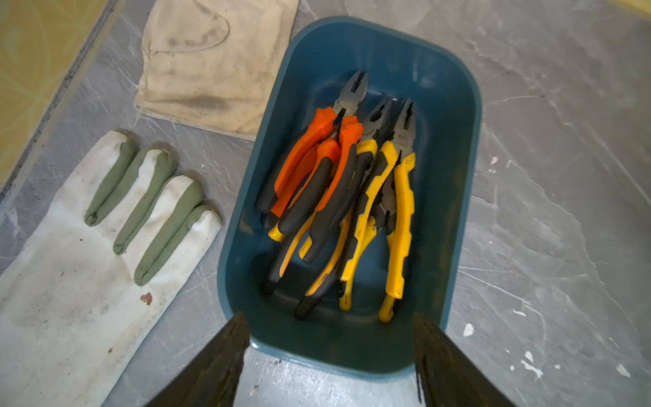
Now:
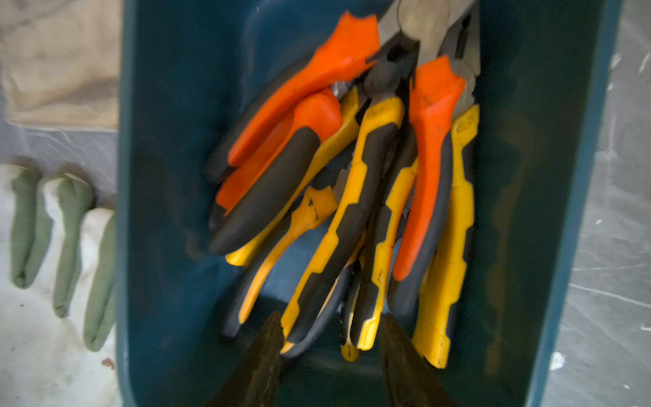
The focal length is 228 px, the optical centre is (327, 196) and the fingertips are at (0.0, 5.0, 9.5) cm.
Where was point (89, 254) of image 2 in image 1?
[163, 206]
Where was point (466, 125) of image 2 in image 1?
[409, 161]
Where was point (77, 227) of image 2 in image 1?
[161, 185]
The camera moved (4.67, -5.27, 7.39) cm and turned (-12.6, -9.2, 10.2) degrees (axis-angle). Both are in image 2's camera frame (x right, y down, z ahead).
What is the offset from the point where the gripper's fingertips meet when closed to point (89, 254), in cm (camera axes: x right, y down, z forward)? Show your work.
Same point in image 1: (163, 206)
Lens distortion: small
Corrected for the turn = (163, 206) rotated by (12.6, 9.2, -10.2) degrees = (213, 180)
Shift in x = 213 - 89 = 124 px
Pixels from centre = 213 - 327 = -114 px
Depth = (focal length · move right - pixels from centre · move ahead) / shift = (228 · 4.67 - (-114) · 7.39) / 124 = (1064.76 - (-842.46)) / 124 = 1907.22 / 124 = 15.4 cm
Right of the camera ≈ -16.2 cm
Down from the camera ≈ 3.6 cm
From the fingertips = (right, down, depth) - fingertips = (-16.2, 3.6, 15.4) - (0.0, 5.0, 9.5) = (-16.2, -1.4, 5.9) cm
Between the fingers? no
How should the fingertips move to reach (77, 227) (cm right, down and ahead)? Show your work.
Same point in image 1: (161, 185)
Lens distortion: small
Corrected for the turn = (161, 185) rotated by (12.6, 9.2, -10.2) degrees = (205, 162)
Shift in x = 205 - 77 = 128 px
Pixels from centre = 205 - 327 = -122 px
Depth = (focal length · move right - pixels from centre · move ahead) / shift = (228 · 4.67 - (-122) · 7.39) / 128 = (1064.76 - (-901.58)) / 128 = 1966.34 / 128 = 15.4 cm
Right of the camera = (x - centre x) · depth / focal length = (77 - 327) · 15.4 / 228 = -16.9 cm
Down from the camera = (y - centre y) · depth / focal length = (227 - 196) · 15.4 / 228 = 2.1 cm
From the fingertips = (right, down, depth) - fingertips = (-16.9, 2.1, 15.4) - (0.0, 5.0, 9.5) = (-16.9, -2.9, 5.9) cm
Between the fingers? no
